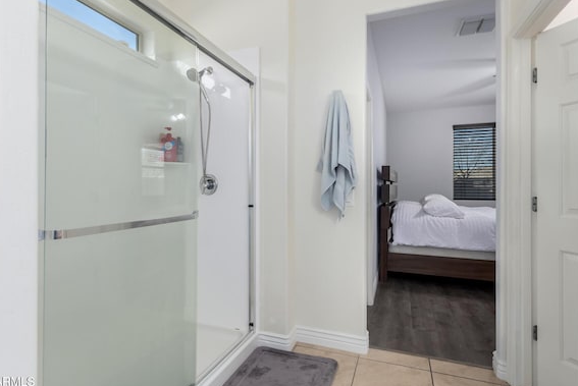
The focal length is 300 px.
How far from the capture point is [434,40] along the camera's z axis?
3.02 meters

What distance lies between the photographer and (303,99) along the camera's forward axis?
2084 millimetres

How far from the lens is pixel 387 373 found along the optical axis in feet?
5.80

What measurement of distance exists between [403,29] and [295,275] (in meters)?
2.49

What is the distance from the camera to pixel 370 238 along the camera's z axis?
266cm

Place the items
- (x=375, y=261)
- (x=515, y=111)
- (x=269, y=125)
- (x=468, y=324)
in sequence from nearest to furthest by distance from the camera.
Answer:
(x=515, y=111) → (x=269, y=125) → (x=468, y=324) → (x=375, y=261)

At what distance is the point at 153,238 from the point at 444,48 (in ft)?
11.4

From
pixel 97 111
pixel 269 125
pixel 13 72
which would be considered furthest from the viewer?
pixel 269 125

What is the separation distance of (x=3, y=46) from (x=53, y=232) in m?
0.79

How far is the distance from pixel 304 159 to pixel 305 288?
90 cm

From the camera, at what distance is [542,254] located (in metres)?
1.57

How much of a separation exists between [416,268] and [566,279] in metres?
1.90

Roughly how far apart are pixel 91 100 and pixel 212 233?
1.19 metres

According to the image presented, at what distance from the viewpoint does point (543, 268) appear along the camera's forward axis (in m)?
1.56

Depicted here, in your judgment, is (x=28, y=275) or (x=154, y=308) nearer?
(x=28, y=275)

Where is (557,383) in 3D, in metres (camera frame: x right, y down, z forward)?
(1.34, 0.95, 1.53)

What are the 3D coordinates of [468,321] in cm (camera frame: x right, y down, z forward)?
(144, 103, 244)

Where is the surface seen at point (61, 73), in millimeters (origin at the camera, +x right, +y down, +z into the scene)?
(-740, -389, 960)

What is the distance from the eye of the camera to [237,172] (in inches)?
80.8

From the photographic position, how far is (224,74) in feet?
6.24

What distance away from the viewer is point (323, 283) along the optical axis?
81.3 inches

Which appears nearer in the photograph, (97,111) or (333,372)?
(97,111)

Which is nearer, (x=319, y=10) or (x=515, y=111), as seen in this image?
(x=515, y=111)
